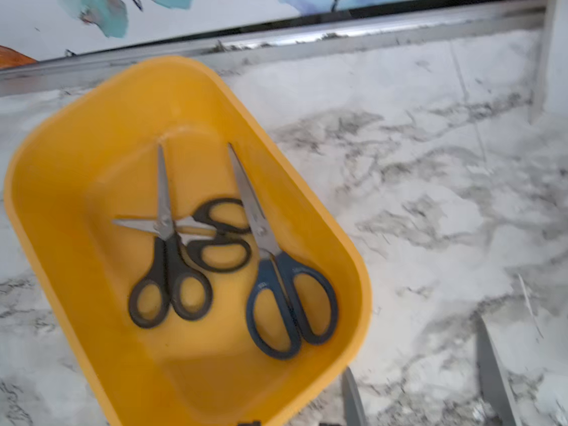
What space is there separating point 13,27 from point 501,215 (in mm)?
465

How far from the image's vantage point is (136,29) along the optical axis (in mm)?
360

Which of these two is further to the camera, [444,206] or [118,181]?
[118,181]

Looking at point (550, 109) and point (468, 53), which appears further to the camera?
point (468, 53)

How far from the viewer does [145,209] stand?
289 mm

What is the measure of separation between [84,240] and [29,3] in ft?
0.71

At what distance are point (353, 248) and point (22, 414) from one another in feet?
0.86

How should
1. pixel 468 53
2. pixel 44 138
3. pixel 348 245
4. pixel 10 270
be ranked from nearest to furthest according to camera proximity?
pixel 348 245
pixel 44 138
pixel 10 270
pixel 468 53

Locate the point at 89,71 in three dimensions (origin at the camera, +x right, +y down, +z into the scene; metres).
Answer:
(-0.193, -0.131, 0.354)

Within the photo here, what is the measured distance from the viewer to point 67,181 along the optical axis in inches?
10.75

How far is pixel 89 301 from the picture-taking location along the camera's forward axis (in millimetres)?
227

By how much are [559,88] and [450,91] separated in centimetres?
8.4

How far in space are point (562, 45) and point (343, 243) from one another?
28.0 centimetres

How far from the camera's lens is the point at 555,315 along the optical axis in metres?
0.24

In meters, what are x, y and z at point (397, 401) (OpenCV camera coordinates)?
(0.080, 0.124, 0.226)

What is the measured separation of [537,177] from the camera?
11.04 inches

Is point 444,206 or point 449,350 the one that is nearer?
point 449,350

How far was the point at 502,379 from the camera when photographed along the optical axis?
0.731 ft

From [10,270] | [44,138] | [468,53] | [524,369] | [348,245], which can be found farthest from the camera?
[468,53]

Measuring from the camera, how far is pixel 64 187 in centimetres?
27.0

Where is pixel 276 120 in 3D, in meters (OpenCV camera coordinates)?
(-0.006, -0.076, 0.314)

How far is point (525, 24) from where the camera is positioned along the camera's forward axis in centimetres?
33.9

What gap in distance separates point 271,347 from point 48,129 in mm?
217
